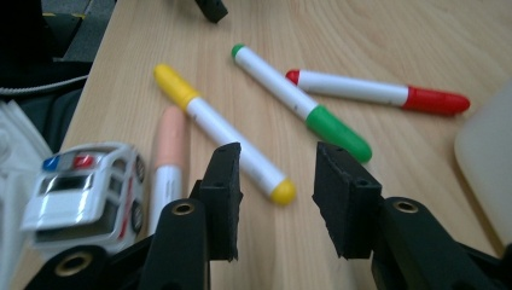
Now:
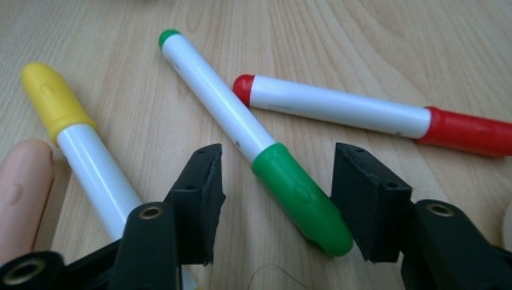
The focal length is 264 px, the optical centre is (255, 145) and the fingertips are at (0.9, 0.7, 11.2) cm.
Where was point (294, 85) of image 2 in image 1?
[324, 75]
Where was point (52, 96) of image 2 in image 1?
[179, 82]
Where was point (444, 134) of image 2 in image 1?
[417, 102]
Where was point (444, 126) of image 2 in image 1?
[416, 97]
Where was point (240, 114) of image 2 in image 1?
[295, 90]
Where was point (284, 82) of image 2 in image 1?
[318, 73]
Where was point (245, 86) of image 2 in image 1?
[294, 76]
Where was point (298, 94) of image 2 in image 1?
[328, 80]
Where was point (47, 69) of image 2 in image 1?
[170, 67]
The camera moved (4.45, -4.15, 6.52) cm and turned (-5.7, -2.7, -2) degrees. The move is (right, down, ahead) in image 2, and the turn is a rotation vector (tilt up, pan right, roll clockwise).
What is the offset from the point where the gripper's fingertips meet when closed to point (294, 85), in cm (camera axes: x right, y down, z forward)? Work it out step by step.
Match in image 1: (324, 75)
Lens distortion: small
With the camera's turn undone = (324, 75) rotated by (5.7, 2.7, 2) degrees = (343, 48)
Shift in x = 343 − 294 = 49 px
Pixels from centre = 343 − 255 = 88 px
Depth = (focal length × move right − pixels from centre × move ahead) / shift = (264 × 4.45 − 88 × 6.52) / 49 = (1174.8 − 573.76) / 49 = 601.04 / 49 = 12.3 cm
Right of the camera = (x − centre x) × depth / focal length = (294 − 255) × 12.3 / 264 = 1.8 cm
Down from the camera = (y − centre y) × depth / focal length = (85 − 145) × 12.3 / 264 = -2.8 cm
Offset = (right, down, depth) − fingertips = (1.8, -2.8, 12.3) − (0.9, 0.7, 11.2) = (0.9, -3.5, 1.1) cm
Between the fingers? no
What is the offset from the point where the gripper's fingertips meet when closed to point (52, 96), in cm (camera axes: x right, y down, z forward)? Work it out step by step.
Match in image 1: (179, 82)
Lens distortion: small
With the camera's turn undone = (179, 82) rotated by (5.7, 2.7, 2) degrees = (193, 52)
Shift in x = 193 − 52 = 141 px
Pixels from centre = 193 − 255 = -62 px
Depth = (focal length × move right − pixels from centre × move ahead) / shift = (264 × 4.45 − (-62) × 6.52) / 141 = (1174.8 − (-404.24)) / 141 = 1579.04 / 141 = 11.2 cm
Right of the camera = (x − centre x) × depth / focal length = (52 − 255) × 11.2 / 264 = -8.6 cm
Down from the camera = (y − centre y) × depth / focal length = (96 − 145) × 11.2 / 264 = -2.1 cm
Offset = (right, down, depth) − fingertips = (-8.6, -2.1, 11.2) − (0.9, 0.7, 11.2) = (-9.5, -2.8, 0.0) cm
Between the fingers? no
